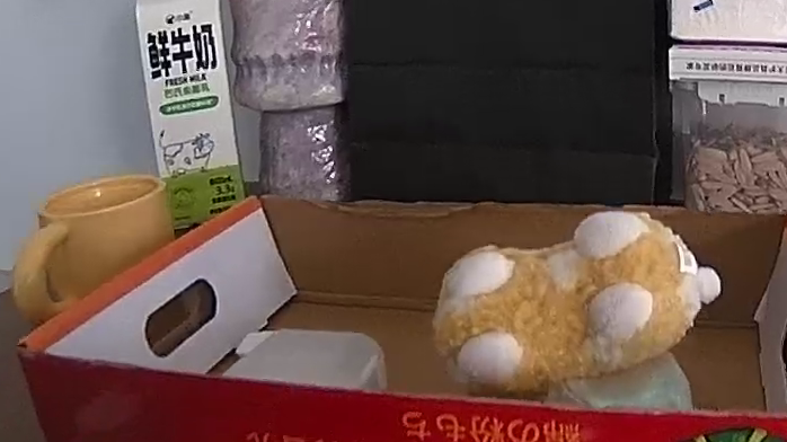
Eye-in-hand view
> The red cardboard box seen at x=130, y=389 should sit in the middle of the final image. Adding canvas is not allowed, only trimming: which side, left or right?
right
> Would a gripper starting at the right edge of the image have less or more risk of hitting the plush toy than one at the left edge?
more
